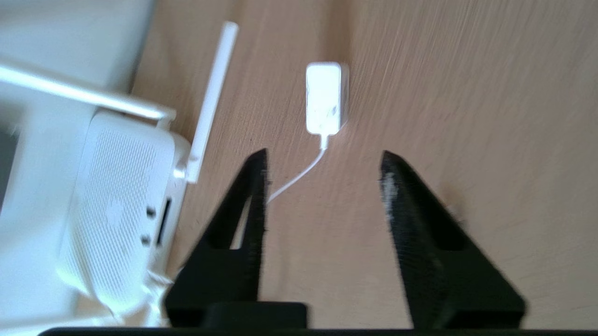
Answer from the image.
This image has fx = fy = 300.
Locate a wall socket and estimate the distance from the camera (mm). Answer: I can't answer that: there isn't a wall socket in the photo.
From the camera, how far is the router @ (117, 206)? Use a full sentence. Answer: Looking through the camera, the router @ (117, 206) is about 314 mm away.
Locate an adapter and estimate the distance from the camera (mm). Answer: (326, 98), 242 mm
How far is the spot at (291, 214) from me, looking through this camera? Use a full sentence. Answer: The spot at (291, 214) lies at roughly 289 mm from the camera.
